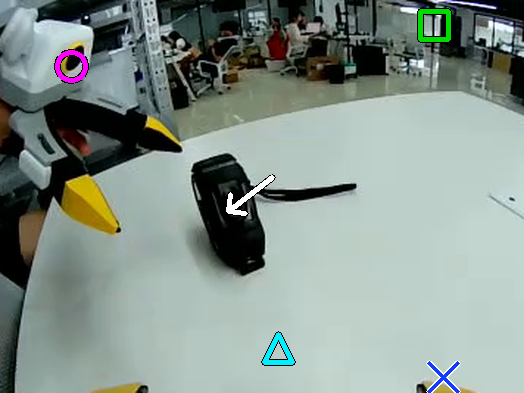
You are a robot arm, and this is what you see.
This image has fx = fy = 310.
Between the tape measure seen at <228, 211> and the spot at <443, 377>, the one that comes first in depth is the spot at <443, 377>.
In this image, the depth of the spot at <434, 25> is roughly 490.4 cm.
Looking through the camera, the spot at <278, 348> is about 20.0 cm away.
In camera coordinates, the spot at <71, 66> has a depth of 20.8 cm.
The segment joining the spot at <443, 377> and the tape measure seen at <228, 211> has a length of 20.8 cm.
